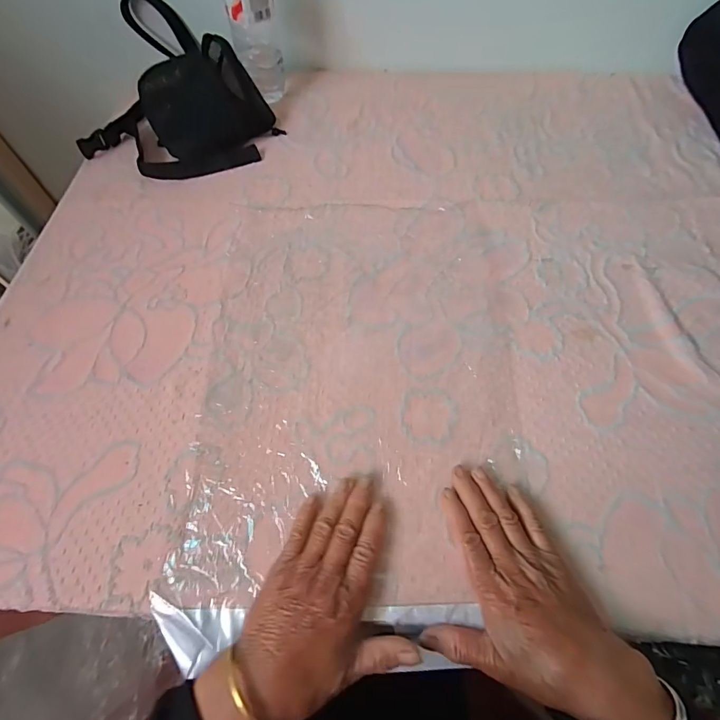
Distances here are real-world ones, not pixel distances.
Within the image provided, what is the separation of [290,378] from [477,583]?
0.243 metres

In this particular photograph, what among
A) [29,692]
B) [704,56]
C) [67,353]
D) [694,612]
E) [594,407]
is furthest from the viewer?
[29,692]

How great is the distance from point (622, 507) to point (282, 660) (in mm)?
295

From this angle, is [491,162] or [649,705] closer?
[649,705]

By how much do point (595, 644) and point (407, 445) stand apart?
190mm

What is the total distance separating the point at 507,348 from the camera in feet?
1.374

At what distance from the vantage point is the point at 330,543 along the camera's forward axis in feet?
1.036

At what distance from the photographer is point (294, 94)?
0.657m

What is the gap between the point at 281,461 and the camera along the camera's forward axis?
365 mm

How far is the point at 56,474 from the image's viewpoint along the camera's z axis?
0.363m

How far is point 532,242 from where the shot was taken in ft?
1.616

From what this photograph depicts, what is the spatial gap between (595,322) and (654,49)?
0.637 m

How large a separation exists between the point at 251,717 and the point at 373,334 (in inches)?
12.65

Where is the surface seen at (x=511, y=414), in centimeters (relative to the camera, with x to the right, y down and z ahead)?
(14.6, 5.2, 38.5)

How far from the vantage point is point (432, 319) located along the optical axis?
0.441m

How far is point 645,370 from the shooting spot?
403 mm

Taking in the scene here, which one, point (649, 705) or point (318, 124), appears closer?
point (649, 705)

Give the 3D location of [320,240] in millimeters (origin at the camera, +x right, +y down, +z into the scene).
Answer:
(-49, -148, 494)

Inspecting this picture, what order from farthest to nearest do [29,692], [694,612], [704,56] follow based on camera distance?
[29,692] → [704,56] → [694,612]

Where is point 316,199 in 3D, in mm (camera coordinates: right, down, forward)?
(-58, -214, 535)

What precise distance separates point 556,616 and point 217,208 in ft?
1.810

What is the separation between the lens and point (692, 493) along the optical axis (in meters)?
0.345

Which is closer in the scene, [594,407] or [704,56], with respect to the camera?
[594,407]
